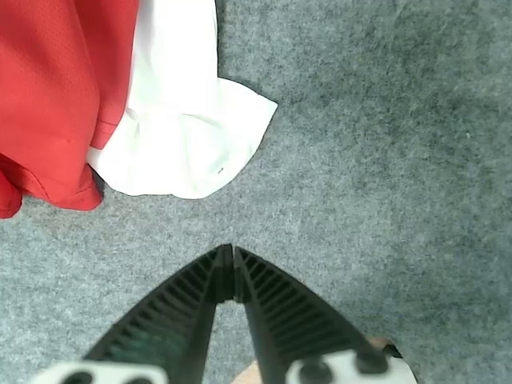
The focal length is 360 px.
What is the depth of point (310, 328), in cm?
8.9
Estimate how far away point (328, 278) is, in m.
0.235
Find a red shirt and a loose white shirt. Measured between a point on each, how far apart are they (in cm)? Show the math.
Red shirt: pixel (56, 89), depth ≈ 15.2 cm
Loose white shirt: pixel (180, 120), depth ≈ 20.1 cm
Gap in the image plane ≈ 4.2 cm
Depth gap = 20.1 - 15.2 = 4.9 cm
Total distance = √(gap in the image plane² + depth gap²) = √(4.2² + 4.9²) = 6.5 cm
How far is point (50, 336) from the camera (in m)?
0.259
